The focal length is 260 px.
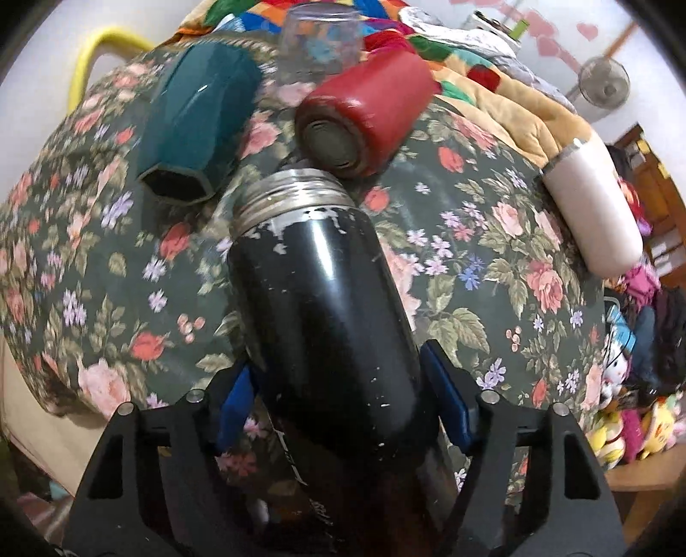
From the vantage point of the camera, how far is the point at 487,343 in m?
0.148

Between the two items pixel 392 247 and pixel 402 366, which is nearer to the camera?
pixel 402 366

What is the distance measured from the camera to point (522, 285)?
0.552 ft

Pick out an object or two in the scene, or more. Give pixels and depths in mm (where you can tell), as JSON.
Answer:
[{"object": "floral cover", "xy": [492, 266], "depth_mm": 165}, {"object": "red flask", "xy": [365, 115], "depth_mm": 110}, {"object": "black cup", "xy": [317, 309], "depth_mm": 81}, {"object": "clear tumbler", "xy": [319, 41]}, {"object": "white flask", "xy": [596, 205]}]

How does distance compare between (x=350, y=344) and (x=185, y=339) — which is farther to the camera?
(x=185, y=339)

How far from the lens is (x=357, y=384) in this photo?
7.7 centimetres

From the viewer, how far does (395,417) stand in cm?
7.7

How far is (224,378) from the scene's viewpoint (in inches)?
3.25

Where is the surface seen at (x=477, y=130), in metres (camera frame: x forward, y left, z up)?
(0.215, -0.138, 0.149)

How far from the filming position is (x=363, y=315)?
0.276 feet

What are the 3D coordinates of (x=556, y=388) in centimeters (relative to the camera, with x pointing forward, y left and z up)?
(15.1, -17.9, -9.5)

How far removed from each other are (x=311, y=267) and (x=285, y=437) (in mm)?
62

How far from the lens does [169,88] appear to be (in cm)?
8.7

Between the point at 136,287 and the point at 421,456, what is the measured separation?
0.161m

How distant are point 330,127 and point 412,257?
87mm

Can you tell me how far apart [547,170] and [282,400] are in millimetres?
295

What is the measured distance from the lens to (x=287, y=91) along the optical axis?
0.581 feet

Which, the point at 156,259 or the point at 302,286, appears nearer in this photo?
the point at 302,286
